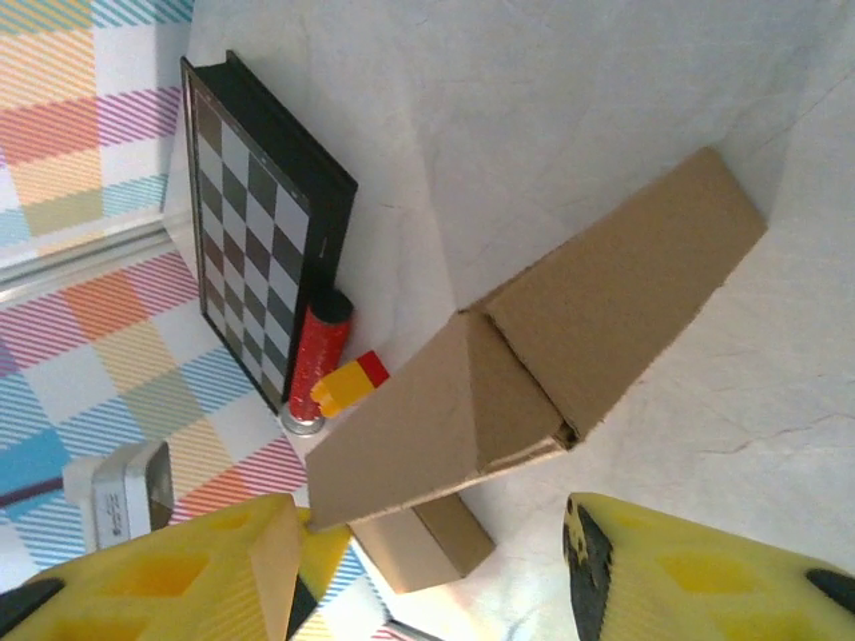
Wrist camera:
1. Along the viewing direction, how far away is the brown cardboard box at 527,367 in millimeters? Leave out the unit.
126
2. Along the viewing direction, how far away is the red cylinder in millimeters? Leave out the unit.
459
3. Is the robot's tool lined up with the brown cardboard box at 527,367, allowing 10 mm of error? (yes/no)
no
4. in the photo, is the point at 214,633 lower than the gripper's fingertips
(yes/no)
yes
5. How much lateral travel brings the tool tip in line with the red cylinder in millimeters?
left: 87
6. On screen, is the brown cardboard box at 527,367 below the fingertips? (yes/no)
no
